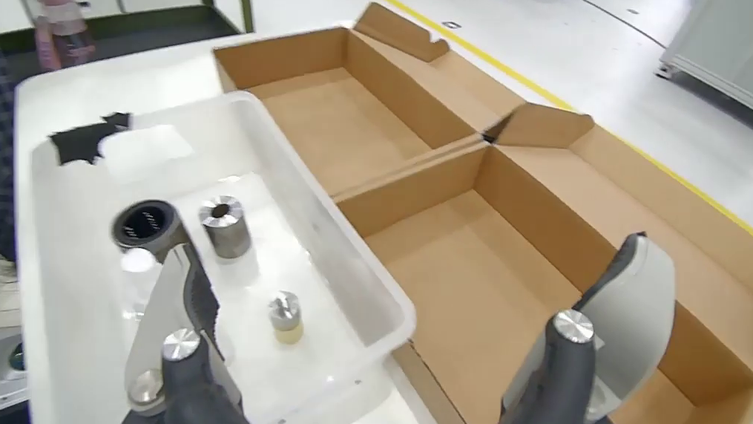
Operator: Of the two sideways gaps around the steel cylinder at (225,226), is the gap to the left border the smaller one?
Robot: yes
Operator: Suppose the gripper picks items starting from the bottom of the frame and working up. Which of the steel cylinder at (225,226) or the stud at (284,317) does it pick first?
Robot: the stud
